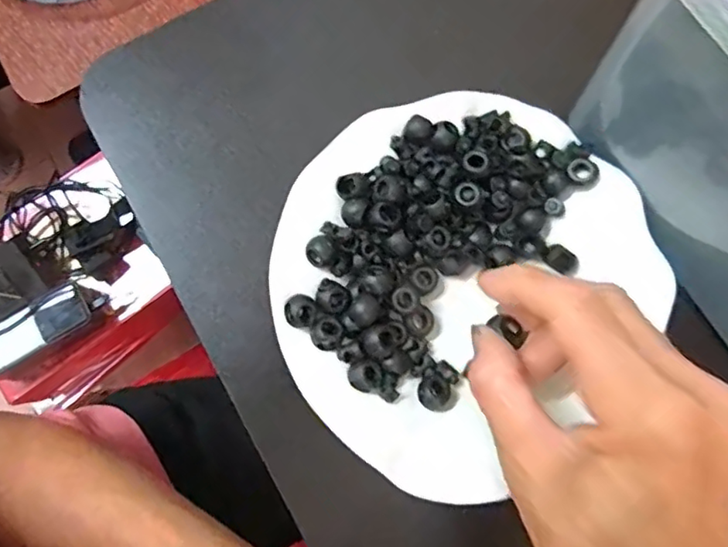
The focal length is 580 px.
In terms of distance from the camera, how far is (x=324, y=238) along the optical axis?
0.919ft

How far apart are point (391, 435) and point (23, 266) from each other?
53.1 centimetres

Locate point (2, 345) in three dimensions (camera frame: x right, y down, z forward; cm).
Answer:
(-39.8, 7.8, 60.5)

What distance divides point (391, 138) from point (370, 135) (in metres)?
0.01

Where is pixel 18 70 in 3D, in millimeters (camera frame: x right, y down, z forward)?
(-349, -204, 522)

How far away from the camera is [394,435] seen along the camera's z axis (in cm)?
28.1

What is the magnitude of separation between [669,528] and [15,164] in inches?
44.76

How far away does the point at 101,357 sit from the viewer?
0.69m

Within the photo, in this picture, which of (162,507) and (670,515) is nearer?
(670,515)

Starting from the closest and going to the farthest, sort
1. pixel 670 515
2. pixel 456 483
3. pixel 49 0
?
1. pixel 670 515
2. pixel 456 483
3. pixel 49 0

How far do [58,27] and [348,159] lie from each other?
424 mm

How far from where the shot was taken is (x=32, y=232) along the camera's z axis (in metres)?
0.66

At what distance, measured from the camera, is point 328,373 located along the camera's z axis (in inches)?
10.99

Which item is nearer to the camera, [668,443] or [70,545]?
[668,443]

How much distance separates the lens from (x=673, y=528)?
191mm

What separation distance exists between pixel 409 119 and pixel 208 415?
29.4 centimetres

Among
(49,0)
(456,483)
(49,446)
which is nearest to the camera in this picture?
(456,483)

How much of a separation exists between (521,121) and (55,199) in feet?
1.99

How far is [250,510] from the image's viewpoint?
0.44 m

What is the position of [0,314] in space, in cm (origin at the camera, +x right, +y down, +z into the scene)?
(-40.3, 4.6, 60.4)

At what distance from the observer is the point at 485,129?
0.962ft

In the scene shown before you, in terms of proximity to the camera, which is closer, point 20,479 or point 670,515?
point 670,515

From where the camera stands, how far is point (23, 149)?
99.2 centimetres
